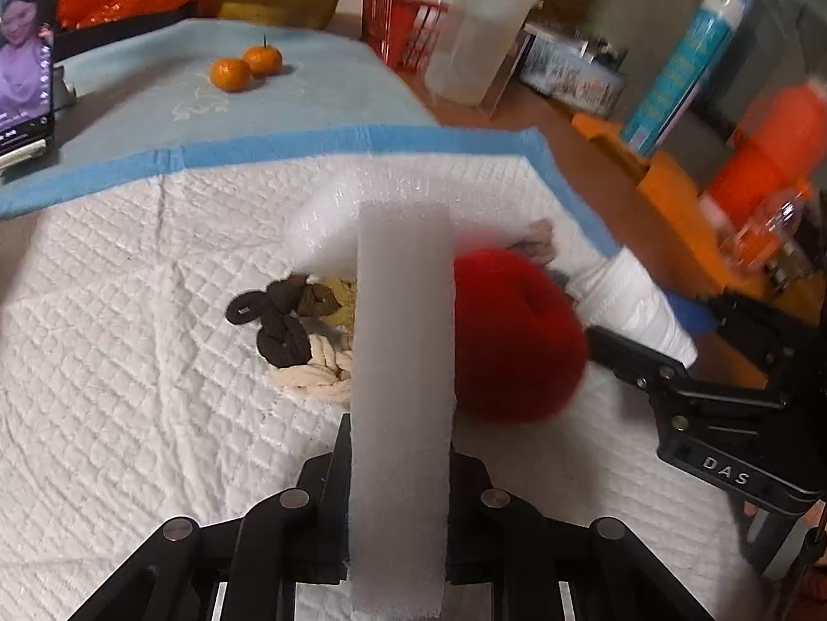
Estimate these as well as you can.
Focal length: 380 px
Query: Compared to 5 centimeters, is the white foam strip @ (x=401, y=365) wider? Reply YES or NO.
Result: NO
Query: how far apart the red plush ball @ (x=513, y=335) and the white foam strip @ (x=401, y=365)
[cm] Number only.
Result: 6.8
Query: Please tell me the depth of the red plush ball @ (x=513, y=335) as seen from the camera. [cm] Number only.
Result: 12.6
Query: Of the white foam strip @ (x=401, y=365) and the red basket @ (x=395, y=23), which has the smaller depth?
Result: white foam strip
